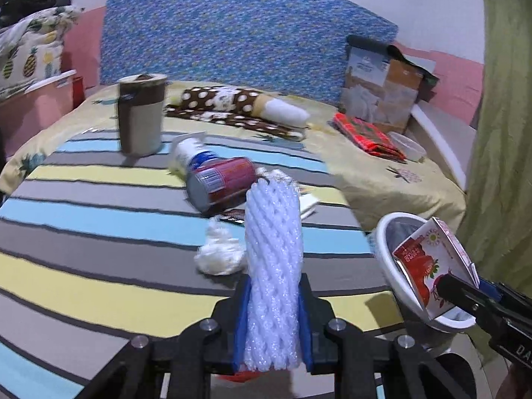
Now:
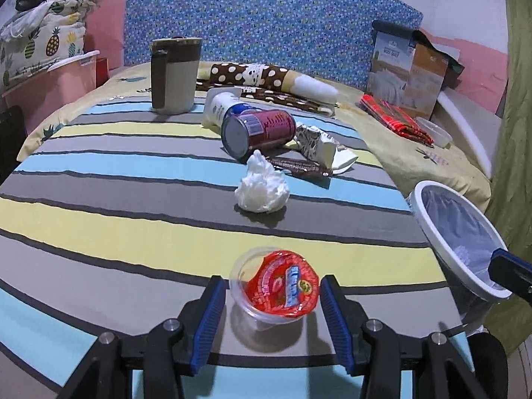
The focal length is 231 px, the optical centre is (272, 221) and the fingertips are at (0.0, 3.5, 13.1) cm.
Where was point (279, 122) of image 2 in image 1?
[240, 173]
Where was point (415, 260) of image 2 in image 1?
[371, 306]
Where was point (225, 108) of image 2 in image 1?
[189, 157]
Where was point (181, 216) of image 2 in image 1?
[151, 281]
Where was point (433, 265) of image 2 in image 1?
[390, 308]
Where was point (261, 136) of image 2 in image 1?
[222, 190]
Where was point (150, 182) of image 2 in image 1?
[120, 242]
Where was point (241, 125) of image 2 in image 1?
[202, 183]
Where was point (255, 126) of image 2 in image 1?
[216, 182]
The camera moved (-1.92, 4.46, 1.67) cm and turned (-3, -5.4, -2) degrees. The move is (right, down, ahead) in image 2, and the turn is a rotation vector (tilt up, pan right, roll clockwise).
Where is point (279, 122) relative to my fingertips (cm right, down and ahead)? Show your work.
Match in image 1: (240, 173)
Lens distortion: too large to triangulate
Depth by eye ≈ 25.9 cm
Right of the camera ≈ 0.9 cm
Down from the camera ≈ -11.9 cm
Offset = (right, down, depth) - fingertips = (0.9, -11.9, 25.9) - (0.0, 3.5, 13.1) = (0.9, -15.4, 12.8) cm
Between the fingers? no
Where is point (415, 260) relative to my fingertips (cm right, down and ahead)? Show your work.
Match in image 1: (371, 306)
Lens distortion: too large to triangulate
Depth by eye ≈ 19.6 cm
Right of the camera ≈ 14.3 cm
Down from the camera ≈ 3.9 cm
Offset = (right, down, depth) - fingertips = (14.3, 3.9, 19.6) - (0.0, 3.5, 13.1) = (14.3, 0.4, 6.5) cm
Between the fingers? no
